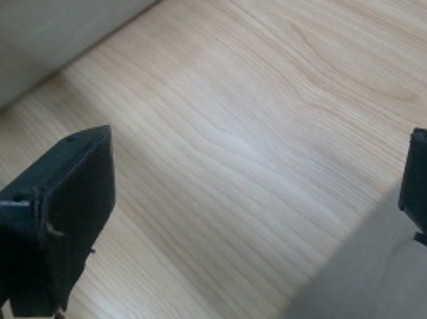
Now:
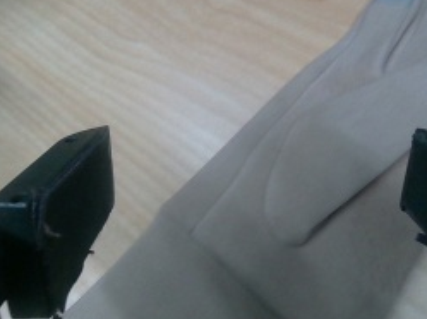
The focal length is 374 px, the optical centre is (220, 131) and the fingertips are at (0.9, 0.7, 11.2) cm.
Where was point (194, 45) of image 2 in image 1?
[288, 143]
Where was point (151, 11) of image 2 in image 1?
[243, 99]
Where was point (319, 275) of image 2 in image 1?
out of view
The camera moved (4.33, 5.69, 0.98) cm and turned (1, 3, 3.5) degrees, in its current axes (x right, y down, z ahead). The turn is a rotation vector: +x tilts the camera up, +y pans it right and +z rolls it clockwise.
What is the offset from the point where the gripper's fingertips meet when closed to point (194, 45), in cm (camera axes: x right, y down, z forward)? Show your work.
In image 1: (288, 143)
Lens distortion: small
Corrected for the turn = (288, 143) rotated by (-1, -3, -3.5) degrees = (269, 146)
Parallax in y = 146 − 45 = 101 px
Pixels from centre = 146 − 131 = 15 px
Depth = (focal length × move down − pixels from centre × move ahead) ÷ parallax = (374 × 5.69 − 15 × 0.98) ÷ 101 = (2128.06 − 14.7) ÷ 101 = 2113.36 ÷ 101 = 20.9 cm
Right of the camera = (x − centre x) × depth ÷ focal length = (194 − 220) × 20.9 ÷ 374 = -1.5 cm
Down from the camera = (y − centre y) × depth ÷ focal length = (45 − 131) × 20.9 ÷ 374 = -4.8 cm
Offset = (right, down, depth) − fingertips = (-1.5, -4.8, 20.9) − (0.9, 0.7, 11.2) = (-2.4, -5.5, 9.7) cm
Would closing now pinch that exact spot? no
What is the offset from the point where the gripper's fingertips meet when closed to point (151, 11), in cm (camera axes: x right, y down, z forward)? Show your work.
In image 1: (243, 99)
Lens distortion: small
Corrected for the turn = (243, 99) rotated by (-1, -3, -3.5) degrees = (222, 105)
Parallax in y = 105 − 11 = 94 px
Pixels from centre = 105 − 131 = -26 px
Depth = (focal length × move down − pixels from centre × move ahead) ÷ parallax = (374 × 5.69 − (-26) × 0.98) ÷ 94 = (2128.06 − (-25.48)) ÷ 94 = 2153.54 ÷ 94 = 22.9 cm
Right of the camera = (x − centre x) × depth ÷ focal length = (151 − 220) × 22.9 ÷ 374 = -4.2 cm
Down from the camera = (y − centre y) × depth ÷ focal length = (11 − 131) × 22.9 ÷ 374 = -7.3 cm
Offset = (right, down, depth) − fingertips = (-4.2, -7.3, 22.9) − (0.9, 0.7, 11.2) = (-5.1, -8.0, 11.7) cm
Would closing now pinch that exact spot? no
